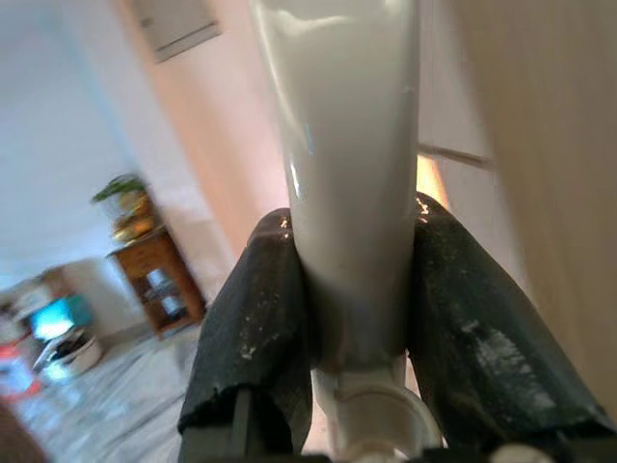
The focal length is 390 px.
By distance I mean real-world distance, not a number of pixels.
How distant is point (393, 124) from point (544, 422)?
61 millimetres

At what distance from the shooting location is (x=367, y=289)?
0.221ft

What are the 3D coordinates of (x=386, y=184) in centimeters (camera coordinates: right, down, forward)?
(1.1, -0.7, 5.9)

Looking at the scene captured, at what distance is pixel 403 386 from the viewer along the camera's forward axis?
66 mm

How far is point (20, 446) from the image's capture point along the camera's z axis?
863 millimetres

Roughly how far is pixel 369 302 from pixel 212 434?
47 millimetres

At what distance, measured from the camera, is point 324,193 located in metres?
0.062

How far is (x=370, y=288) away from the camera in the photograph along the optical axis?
2.64 inches

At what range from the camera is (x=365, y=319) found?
7.0 cm

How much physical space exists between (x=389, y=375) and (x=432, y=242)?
25 mm

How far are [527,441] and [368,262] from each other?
0.151 feet

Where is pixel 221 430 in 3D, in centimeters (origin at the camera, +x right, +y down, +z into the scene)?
(-1.9, 4.3, 8.3)

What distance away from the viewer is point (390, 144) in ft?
0.189

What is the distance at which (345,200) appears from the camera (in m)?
0.061

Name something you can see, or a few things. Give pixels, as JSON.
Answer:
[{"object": "glossy white sleeve", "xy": [342, 145]}]
